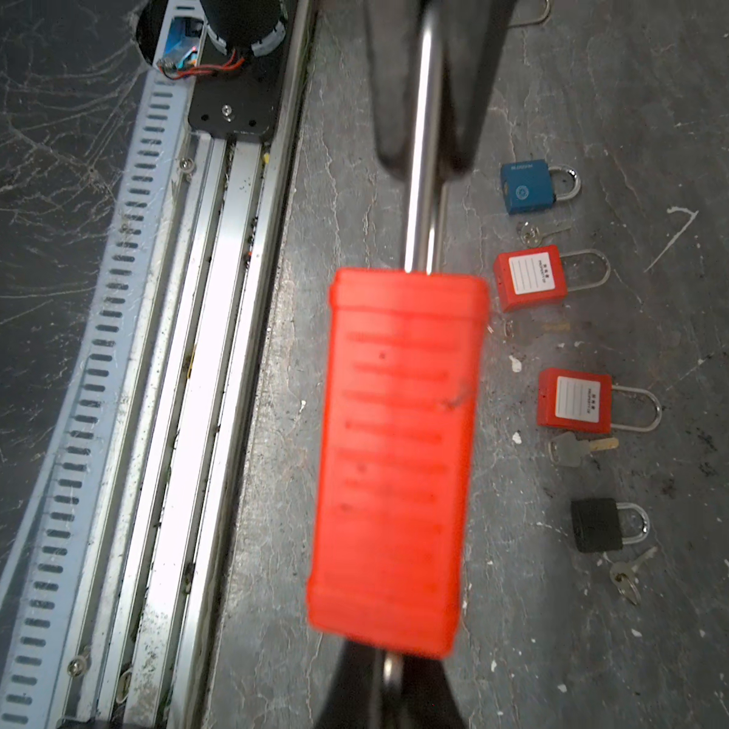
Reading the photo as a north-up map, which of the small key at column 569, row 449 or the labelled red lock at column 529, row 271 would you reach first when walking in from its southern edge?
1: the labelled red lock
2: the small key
2
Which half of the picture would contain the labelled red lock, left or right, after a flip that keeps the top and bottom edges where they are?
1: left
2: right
1
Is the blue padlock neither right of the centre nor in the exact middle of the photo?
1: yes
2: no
2
